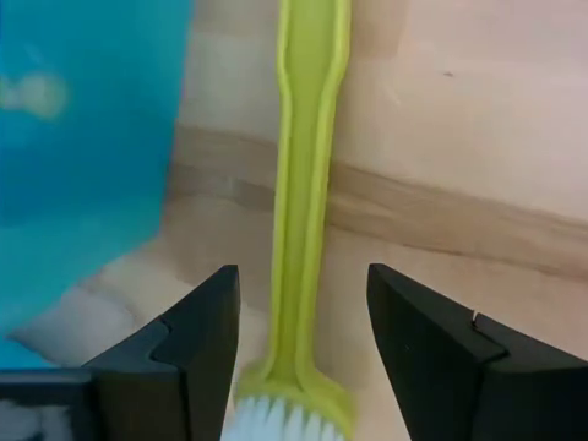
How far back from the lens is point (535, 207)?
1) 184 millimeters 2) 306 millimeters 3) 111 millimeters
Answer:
3) 111 millimeters
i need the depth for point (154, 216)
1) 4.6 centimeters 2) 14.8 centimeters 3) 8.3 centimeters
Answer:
2) 14.8 centimeters
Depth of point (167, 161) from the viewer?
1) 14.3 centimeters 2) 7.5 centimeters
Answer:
1) 14.3 centimeters
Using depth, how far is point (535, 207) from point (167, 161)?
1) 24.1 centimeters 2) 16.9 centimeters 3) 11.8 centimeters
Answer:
3) 11.8 centimeters
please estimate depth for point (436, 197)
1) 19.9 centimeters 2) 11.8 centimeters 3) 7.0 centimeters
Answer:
2) 11.8 centimeters
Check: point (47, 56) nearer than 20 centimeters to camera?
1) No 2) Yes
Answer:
2) Yes
